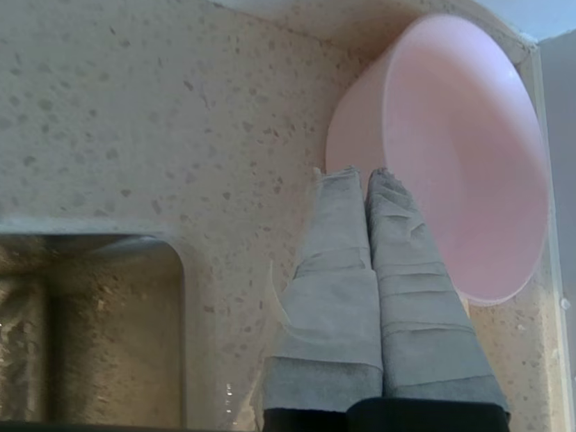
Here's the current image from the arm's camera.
estimated 3D distance, pixel 118,45 to pixel 207,26: 1.5 inches.
viewer distance to pixel 35,347: 12.8 inches.
farther object (pixel 281,30 | pixel 78,147): Pixel 281,30.
pixel 213,276 distance from lens: 6.7 inches.
depth of pixel 118,45: 6.1 inches.
pixel 207,26 range from camera: 6.9 inches.
pixel 164,25 range from camera: 6.5 inches.
